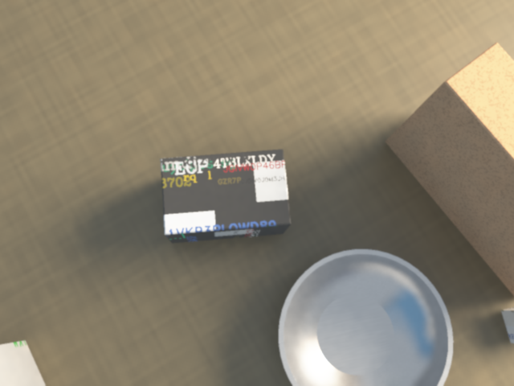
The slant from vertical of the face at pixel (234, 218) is 90 degrees.
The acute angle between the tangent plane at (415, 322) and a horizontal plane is 38 degrees.
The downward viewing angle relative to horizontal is 78 degrees.
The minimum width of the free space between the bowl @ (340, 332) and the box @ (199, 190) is 0.028 m.
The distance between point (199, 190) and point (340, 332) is 0.133 m.
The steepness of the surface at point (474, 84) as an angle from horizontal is 0 degrees.
